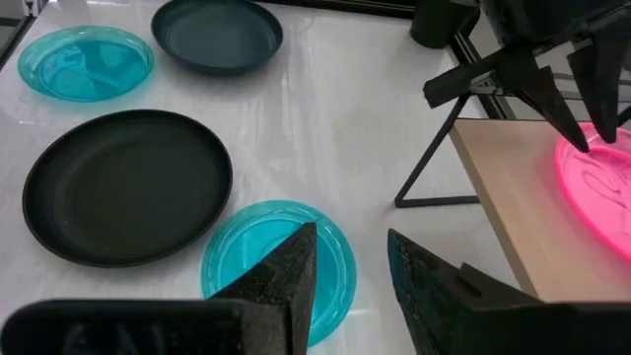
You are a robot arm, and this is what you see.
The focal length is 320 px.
If this photo were flipped top-to-bottom, on which side of centre would the pink plate at (x=595, y=173) be: right or left?
[1] right [2] left
[1]
If you had to point to where the black plate at (x=128, y=185) is, would you point left or right of centre?
[1] right [2] left
[2]
